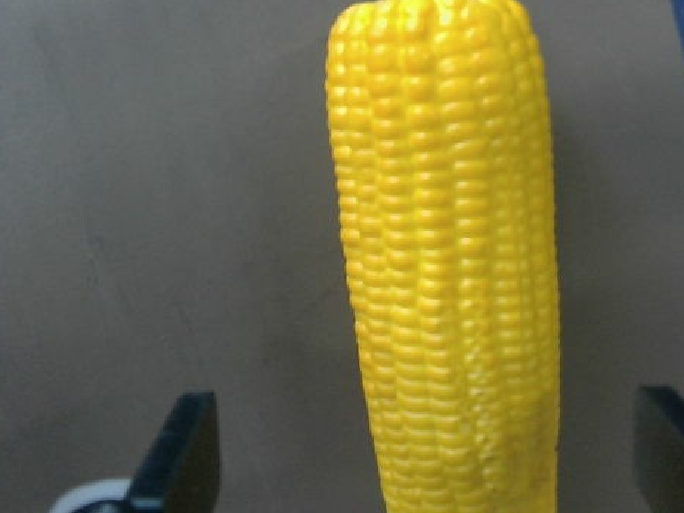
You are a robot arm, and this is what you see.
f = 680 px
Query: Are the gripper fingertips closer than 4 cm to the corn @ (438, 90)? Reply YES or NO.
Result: NO
